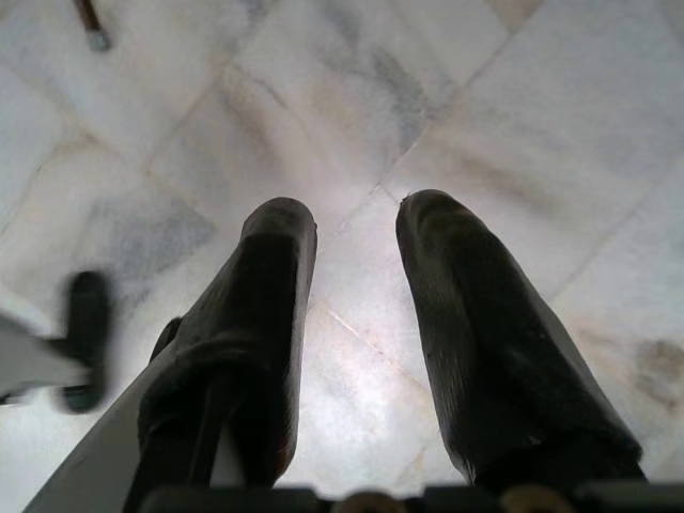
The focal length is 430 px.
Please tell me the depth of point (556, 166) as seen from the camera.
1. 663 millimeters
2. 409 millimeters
1
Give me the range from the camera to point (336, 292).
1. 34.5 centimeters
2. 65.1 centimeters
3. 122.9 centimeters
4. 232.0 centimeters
2
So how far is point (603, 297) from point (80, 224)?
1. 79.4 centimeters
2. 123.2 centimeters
1
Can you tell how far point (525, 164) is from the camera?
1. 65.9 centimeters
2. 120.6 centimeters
1
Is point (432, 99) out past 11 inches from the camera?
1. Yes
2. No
1
